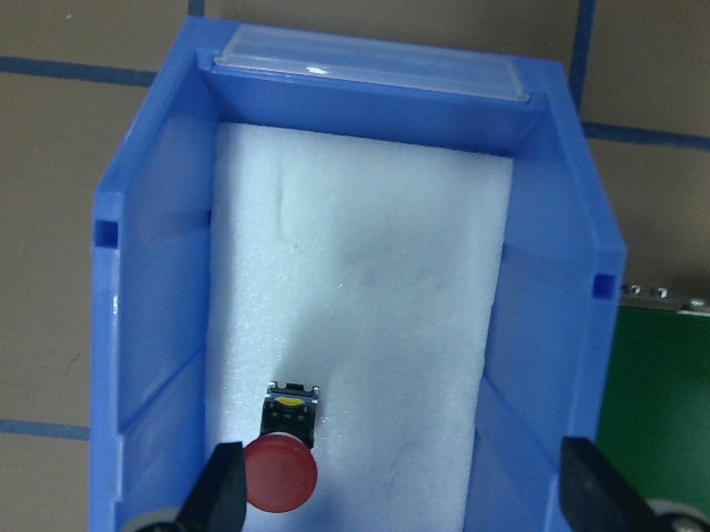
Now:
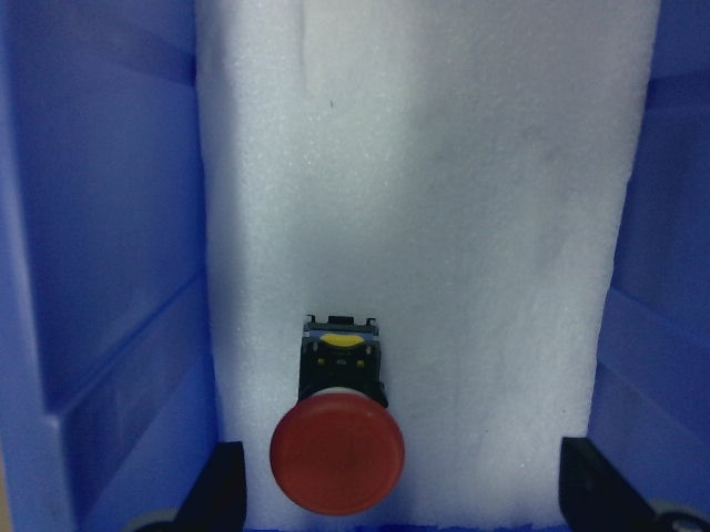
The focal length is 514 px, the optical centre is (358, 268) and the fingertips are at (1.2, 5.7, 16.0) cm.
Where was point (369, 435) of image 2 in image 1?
[295, 463]
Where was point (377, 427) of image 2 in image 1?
[300, 458]
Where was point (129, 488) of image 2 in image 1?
[148, 487]
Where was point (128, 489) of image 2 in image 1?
[147, 488]
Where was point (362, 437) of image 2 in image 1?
[290, 463]
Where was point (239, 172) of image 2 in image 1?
[232, 284]
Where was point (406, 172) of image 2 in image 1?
[343, 291]
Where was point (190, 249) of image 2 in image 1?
[196, 333]
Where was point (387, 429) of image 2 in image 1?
[307, 461]
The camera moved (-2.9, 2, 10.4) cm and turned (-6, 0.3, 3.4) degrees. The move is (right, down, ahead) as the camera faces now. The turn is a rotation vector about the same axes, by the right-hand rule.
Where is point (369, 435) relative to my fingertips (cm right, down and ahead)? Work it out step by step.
In image 1: (295, 463)
Lens distortion: small
With the camera's turn undone = (295, 463) rotated by (6, -0.3, -3.4) degrees = (304, 407)
Disparity in x = 304 - 369 = -65 px
Pixels from centre = 304 - 358 = -54 px
Depth = (focal length * move right - pixels from centre * move ahead) / disparity = (514 * (-2.9) - (-54) * 10.4) / (-65) = (-1490.6 - (-561.6)) / (-65) = -929 / (-65) = 14.3 cm
Right of the camera = (x - centre x) * depth / focal length = (369 - 358) * 14.3 / 514 = 0.3 cm
Down from the camera = (y - centre y) * depth / focal length = (435 - 268) * 14.3 / 514 = 4.6 cm
From the fingertips = (right, down, depth) - fingertips = (0.3, 4.6, 14.3) - (1.2, 5.7, 16.0) = (-0.9, -1.1, -1.7) cm
Between the fingers? maybe
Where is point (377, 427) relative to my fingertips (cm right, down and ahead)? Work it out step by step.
In image 1: (300, 458)
Lens distortion: small
With the camera's turn undone = (300, 458) rotated by (6, -0.3, -3.4) degrees = (309, 402)
Disparity in x = 309 - 377 = -68 px
Pixels from centre = 309 - 358 = -49 px
Depth = (focal length * move right - pixels from centre * move ahead) / disparity = (514 * (-2.9) - (-49) * 10.4) / (-68) = (-1490.6 - (-509.6)) / (-68) = -981 / (-68) = 14.4 cm
Right of the camera = (x - centre x) * depth / focal length = (377 - 358) * 14.4 / 514 = 0.5 cm
Down from the camera = (y - centre y) * depth / focal length = (427 - 268) * 14.4 / 514 = 4.5 cm
From the fingertips = (right, down, depth) - fingertips = (0.5, 4.5, 14.4) - (1.2, 5.7, 16.0) = (-0.7, -1.2, -1.6) cm
Between the fingers? maybe
